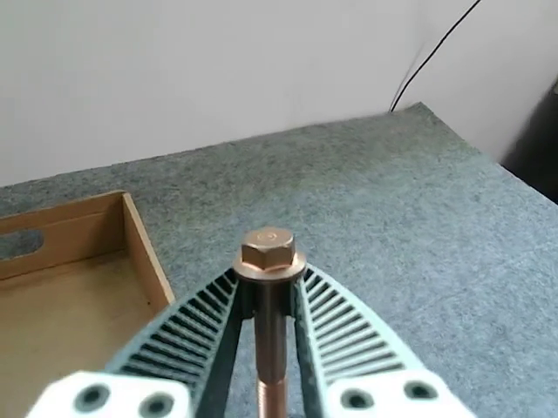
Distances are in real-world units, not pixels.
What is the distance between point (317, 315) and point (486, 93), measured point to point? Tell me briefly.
Roughly 0.878 m.
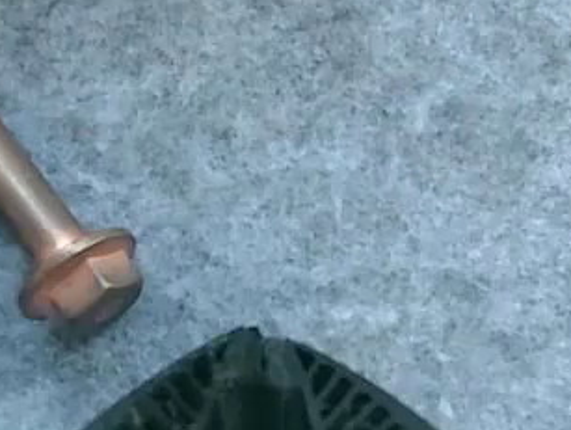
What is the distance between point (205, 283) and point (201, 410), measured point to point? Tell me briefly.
Roughly 0.038 m.
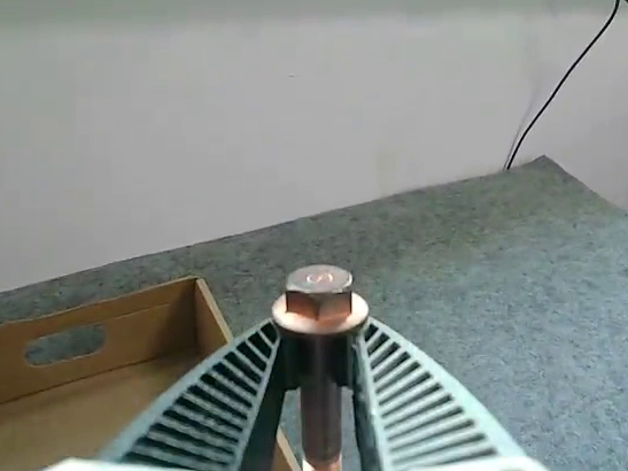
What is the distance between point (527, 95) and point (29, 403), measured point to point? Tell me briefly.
Roughly 0.587 m.
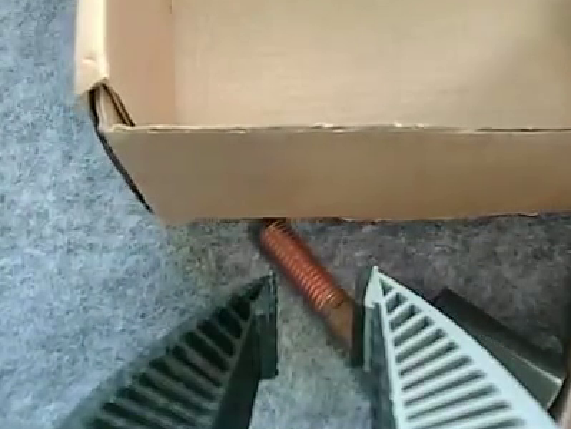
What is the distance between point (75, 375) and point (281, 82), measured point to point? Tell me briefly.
Roughly 0.090 m.
